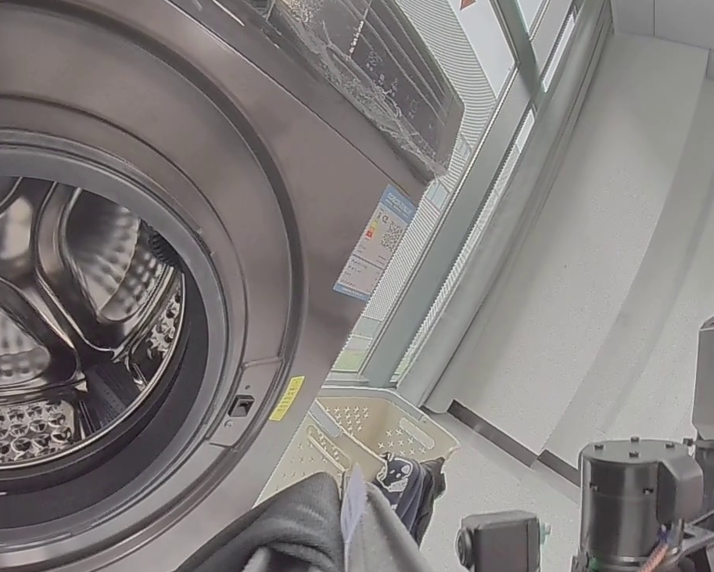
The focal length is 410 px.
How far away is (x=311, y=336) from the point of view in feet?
1.273

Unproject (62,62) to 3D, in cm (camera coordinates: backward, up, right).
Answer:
(-15.7, 11.3, -14.7)

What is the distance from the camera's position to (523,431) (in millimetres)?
2176

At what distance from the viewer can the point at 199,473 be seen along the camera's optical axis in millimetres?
364

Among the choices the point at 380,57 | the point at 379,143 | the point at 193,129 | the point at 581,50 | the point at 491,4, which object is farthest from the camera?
the point at 581,50

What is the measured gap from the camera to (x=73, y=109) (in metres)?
0.172

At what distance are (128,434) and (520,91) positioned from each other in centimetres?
234.2

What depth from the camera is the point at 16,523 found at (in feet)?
0.775

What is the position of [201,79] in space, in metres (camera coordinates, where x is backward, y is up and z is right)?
(-0.210, 0.121, -0.090)

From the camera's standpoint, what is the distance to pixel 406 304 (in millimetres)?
2155

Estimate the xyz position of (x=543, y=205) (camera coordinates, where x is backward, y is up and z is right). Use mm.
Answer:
(-2279, 469, 1107)

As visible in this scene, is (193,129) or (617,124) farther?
(617,124)

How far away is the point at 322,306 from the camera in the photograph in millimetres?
379

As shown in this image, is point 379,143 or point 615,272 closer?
point 379,143

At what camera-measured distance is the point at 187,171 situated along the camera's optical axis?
0.238m

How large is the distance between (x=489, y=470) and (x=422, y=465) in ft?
4.555

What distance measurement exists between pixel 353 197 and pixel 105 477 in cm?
34.0

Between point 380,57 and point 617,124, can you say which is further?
point 617,124

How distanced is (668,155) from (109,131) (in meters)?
2.746

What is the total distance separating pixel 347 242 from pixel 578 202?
2.292 metres

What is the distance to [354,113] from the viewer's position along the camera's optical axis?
29.7 cm

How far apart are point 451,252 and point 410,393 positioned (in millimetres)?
807

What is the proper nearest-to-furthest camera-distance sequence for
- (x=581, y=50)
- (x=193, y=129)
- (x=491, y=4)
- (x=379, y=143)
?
(x=193, y=129) → (x=379, y=143) → (x=491, y=4) → (x=581, y=50)
